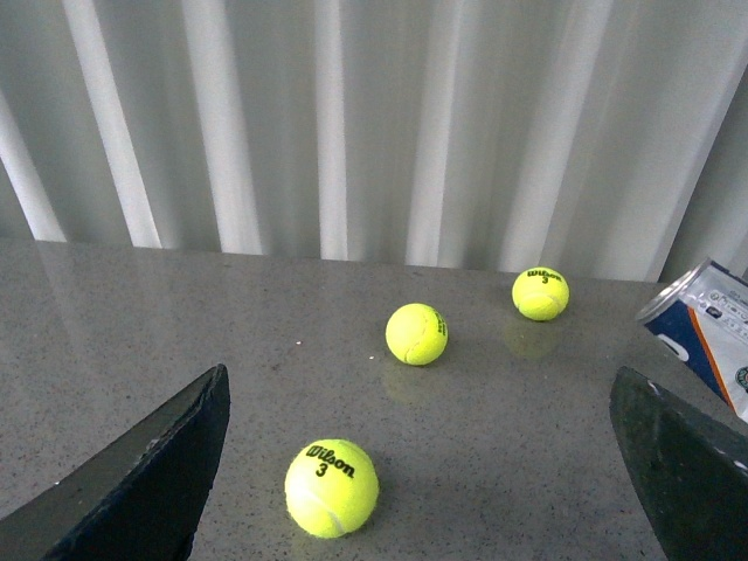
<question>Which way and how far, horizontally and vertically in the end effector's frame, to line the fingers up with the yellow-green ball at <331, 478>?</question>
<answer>0.037m to the left, then 0.202m down</answer>
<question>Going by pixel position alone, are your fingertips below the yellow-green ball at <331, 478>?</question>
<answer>no</answer>
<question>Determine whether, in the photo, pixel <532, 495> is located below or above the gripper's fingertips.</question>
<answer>below</answer>
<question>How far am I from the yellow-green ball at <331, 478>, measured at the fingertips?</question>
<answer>0.245m</answer>
